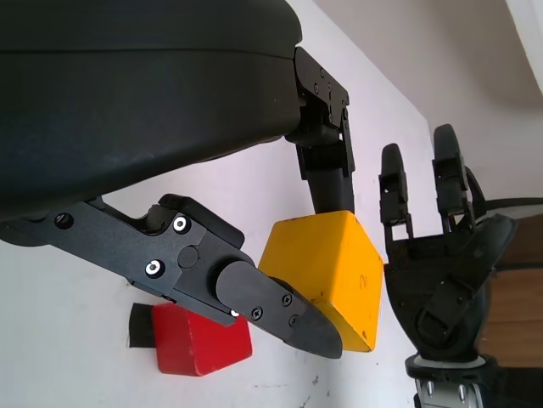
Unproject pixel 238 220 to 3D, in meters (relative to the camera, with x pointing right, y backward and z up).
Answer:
(-0.031, -0.327, -0.019)

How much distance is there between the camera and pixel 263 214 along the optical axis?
357mm

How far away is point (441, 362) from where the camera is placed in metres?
0.26

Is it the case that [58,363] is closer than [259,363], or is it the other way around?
[58,363]

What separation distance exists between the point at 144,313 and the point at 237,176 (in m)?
0.16

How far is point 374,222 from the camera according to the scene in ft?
1.78

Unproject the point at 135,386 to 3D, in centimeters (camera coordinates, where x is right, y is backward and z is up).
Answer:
(-8.7, -21.3, -11.9)

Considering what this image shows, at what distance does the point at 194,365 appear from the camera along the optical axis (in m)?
0.20

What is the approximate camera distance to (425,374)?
25.8 cm

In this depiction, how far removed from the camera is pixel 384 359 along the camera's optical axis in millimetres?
445

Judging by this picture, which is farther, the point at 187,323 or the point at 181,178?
the point at 181,178

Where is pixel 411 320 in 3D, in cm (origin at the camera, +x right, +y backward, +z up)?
(11.3, -26.4, -9.5)

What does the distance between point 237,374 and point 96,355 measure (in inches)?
4.47

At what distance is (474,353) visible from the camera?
0.802ft

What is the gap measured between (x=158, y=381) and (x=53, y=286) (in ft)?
0.30

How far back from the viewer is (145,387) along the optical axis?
0.22m

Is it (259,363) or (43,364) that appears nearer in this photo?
(43,364)

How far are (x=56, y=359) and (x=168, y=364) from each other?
0.215 feet

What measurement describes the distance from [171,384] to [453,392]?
206 mm

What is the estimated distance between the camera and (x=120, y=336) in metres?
0.22

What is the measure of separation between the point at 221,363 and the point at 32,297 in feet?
0.39
